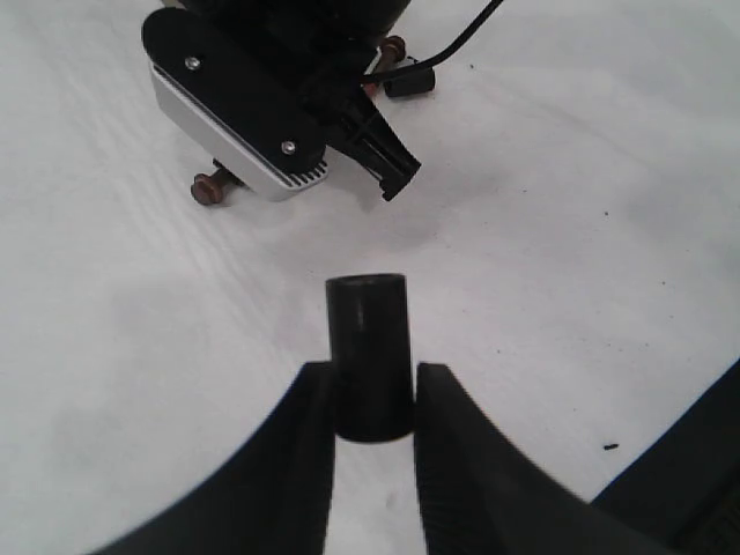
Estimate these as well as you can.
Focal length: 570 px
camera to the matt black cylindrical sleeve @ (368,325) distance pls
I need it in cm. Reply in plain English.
The matt black cylindrical sleeve @ (368,325) lies at roughly 11.7 centimeters from the camera.

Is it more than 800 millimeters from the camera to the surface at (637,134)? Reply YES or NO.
NO

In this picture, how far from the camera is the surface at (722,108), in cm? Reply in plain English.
From where the picture was taken, the surface at (722,108) is about 47.5 centimeters away.

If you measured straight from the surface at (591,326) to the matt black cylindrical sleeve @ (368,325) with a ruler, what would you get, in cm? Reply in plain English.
A straight line from the surface at (591,326) to the matt black cylindrical sleeve @ (368,325) would be 30.4 centimeters long.

